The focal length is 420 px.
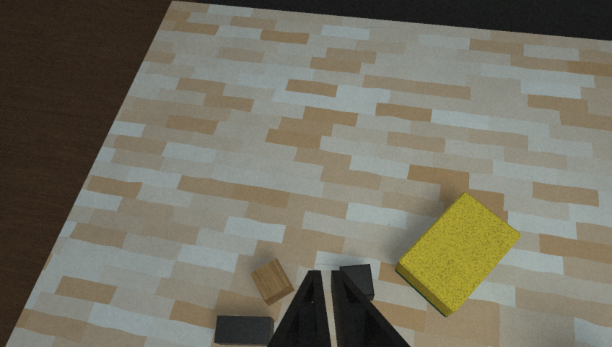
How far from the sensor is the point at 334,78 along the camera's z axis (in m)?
0.546

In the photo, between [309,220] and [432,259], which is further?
[309,220]

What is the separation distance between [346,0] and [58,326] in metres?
0.586

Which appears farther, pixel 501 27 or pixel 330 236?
pixel 501 27

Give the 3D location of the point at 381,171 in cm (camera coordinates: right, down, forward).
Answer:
(8.6, -0.2, 48.1)

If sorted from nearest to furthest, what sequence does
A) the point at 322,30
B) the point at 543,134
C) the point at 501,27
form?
1. the point at 543,134
2. the point at 322,30
3. the point at 501,27

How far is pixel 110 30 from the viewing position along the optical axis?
1.739 m

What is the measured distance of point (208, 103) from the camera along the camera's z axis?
0.545 meters

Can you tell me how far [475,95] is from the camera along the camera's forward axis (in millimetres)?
517

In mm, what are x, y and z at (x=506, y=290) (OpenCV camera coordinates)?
(197, 114, 413)

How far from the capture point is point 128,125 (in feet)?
1.771

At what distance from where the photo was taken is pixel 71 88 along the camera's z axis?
5.297ft

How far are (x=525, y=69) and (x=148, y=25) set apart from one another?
1591 millimetres

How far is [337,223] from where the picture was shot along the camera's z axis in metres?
0.458

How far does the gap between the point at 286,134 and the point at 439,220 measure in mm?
207

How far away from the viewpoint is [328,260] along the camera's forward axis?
0.441 meters

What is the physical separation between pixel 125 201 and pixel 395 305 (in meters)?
0.323
